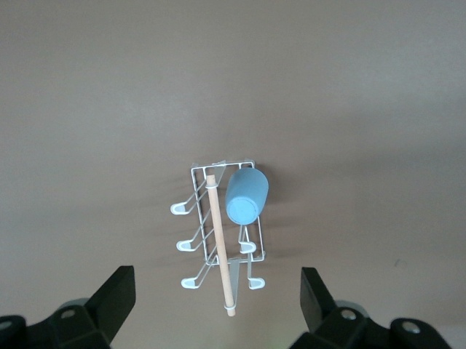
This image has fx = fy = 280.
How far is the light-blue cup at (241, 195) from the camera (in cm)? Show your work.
Physical size ≈ 6.8 cm
Endpoints: (227, 192), (265, 200)
Apparent size = √((265 - 227)² + (200 - 192)²) = 39 px
Distance = focal length × physical size / apparent size = 280 × 6.8 / 39 = 48.8 cm
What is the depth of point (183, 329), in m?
0.707
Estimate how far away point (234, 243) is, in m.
0.644
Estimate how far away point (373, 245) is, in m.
0.626
